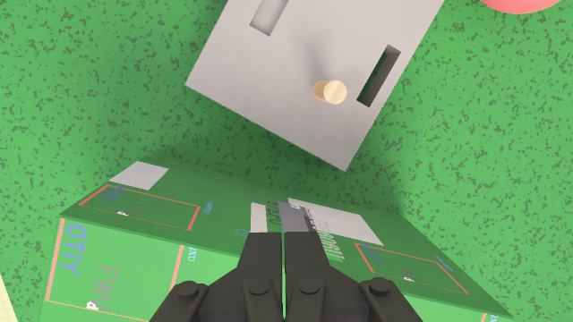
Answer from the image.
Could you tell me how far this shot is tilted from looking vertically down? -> 10°
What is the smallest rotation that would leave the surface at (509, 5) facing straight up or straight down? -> 80°
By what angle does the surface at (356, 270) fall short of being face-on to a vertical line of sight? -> 90°
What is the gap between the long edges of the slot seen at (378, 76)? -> 0.9 centimetres
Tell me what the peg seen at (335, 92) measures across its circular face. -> 1.2 centimetres
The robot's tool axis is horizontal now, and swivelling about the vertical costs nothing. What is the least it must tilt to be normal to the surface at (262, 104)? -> 90°
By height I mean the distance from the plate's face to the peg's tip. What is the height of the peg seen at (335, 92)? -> 4.5 centimetres
